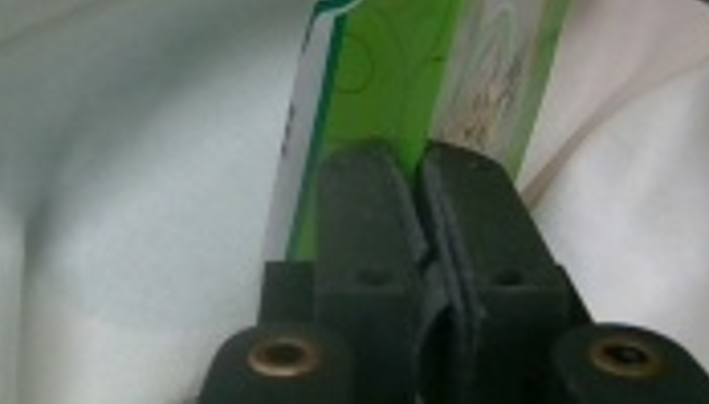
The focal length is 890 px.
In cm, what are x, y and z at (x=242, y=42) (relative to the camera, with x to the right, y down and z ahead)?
(-2.8, -3.9, 21.6)

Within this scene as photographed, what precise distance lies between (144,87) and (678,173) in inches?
5.02

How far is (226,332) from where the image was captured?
20.1cm

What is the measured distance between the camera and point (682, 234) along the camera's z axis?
0.21 meters

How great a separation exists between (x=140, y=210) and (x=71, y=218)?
0.02 metres

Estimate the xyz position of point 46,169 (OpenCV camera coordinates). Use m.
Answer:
(-0.072, -0.008, 0.203)

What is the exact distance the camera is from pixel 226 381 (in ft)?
0.23

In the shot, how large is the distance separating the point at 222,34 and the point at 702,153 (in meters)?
0.12

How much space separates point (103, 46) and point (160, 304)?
5.9 cm

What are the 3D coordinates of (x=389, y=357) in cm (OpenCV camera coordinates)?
(0.3, 1.4, 7.9)

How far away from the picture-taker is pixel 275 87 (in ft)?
0.71

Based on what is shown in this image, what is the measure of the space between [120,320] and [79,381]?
1.6 cm

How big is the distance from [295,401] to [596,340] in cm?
2.7

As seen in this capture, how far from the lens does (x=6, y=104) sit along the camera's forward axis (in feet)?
0.61

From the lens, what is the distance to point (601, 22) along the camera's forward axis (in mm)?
234

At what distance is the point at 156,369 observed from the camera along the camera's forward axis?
7.72 inches

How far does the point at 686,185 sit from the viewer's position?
208 mm

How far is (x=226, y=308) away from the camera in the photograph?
20.2cm
